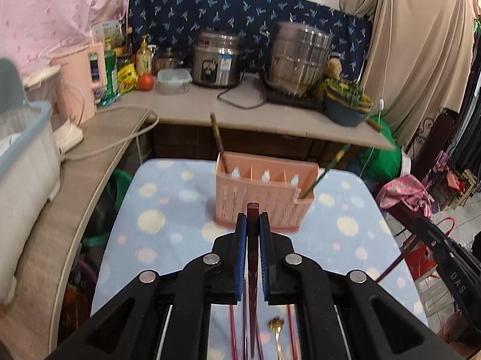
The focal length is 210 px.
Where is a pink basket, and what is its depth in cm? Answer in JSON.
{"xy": [247, 183], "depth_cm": 33.6}
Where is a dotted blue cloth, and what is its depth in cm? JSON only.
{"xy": [164, 226], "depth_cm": 39.2}
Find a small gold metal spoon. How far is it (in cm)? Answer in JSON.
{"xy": [275, 324], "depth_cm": 26.8}
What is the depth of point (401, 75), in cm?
99.1
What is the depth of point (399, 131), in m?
1.235
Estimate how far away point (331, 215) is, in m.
0.484
